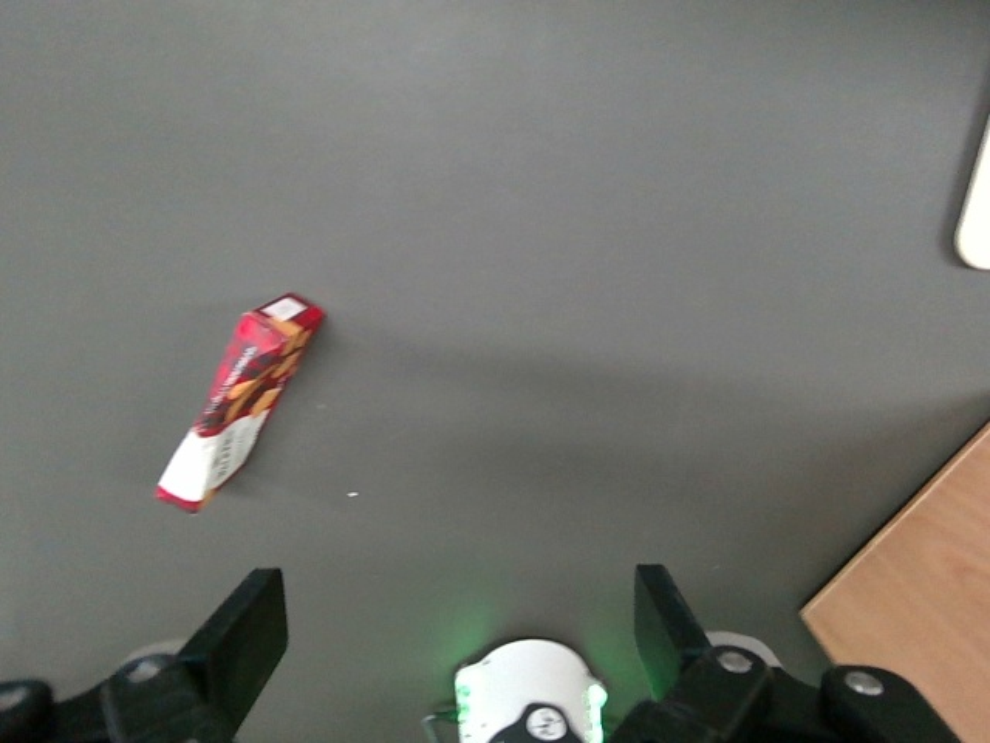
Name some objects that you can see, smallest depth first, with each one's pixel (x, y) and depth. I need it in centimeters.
- red snack box: [268, 344], 51.1 cm
- light wooden board: [913, 602], 59.4 cm

